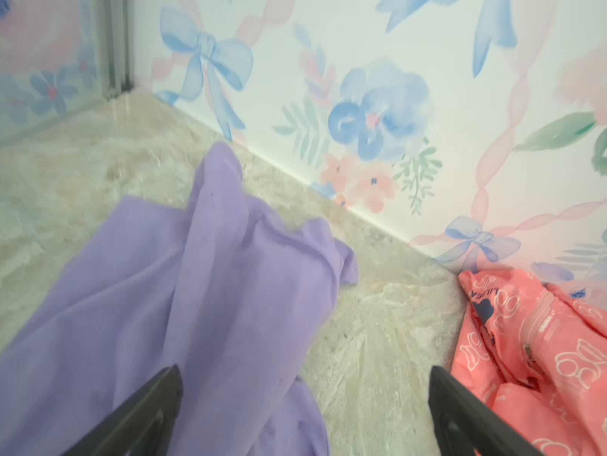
Input: Pixel <268, 416> is how far from the camera? I need it in cm.
Output: 18.7 cm
Input: Pixel <502, 132> is how far from the camera? I need it in cm.
Output: 37.9 cm
Input: What is the distance between pixel <502, 132> and pixel <511, 338>, measured point to point? I need it in cm.
Output: 27.9 cm
